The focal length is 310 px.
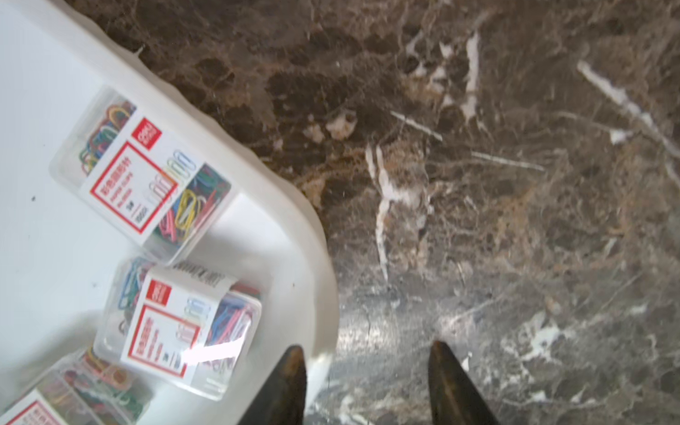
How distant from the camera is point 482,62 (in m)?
0.15

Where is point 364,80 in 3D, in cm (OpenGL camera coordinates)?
(1.3, 6.3, -15.4)

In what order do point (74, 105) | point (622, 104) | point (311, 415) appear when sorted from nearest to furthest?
1. point (622, 104)
2. point (74, 105)
3. point (311, 415)

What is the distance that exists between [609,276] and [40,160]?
0.31 m

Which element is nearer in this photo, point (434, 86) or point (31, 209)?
point (434, 86)

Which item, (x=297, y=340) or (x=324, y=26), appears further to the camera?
(x=297, y=340)

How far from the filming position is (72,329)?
0.20 metres

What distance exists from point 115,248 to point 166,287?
0.167 ft

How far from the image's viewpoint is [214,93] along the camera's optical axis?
0.537ft

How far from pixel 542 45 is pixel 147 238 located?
211mm

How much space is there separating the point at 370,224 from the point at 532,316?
0.10 meters

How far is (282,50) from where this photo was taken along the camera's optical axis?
0.510 feet

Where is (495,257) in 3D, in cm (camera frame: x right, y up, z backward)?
(8.7, -2.3, -16.7)

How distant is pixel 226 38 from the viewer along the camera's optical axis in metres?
0.16

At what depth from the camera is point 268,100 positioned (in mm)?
162

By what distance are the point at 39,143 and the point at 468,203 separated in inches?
8.94

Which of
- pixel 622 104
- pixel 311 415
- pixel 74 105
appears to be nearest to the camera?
pixel 622 104

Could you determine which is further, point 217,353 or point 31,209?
point 31,209

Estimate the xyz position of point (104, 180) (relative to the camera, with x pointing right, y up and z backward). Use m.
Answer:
(-0.105, 0.014, -0.149)

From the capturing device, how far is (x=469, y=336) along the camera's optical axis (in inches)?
7.04

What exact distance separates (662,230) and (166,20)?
281mm

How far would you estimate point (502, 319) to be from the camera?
17.4 centimetres

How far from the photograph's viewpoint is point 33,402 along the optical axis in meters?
0.18
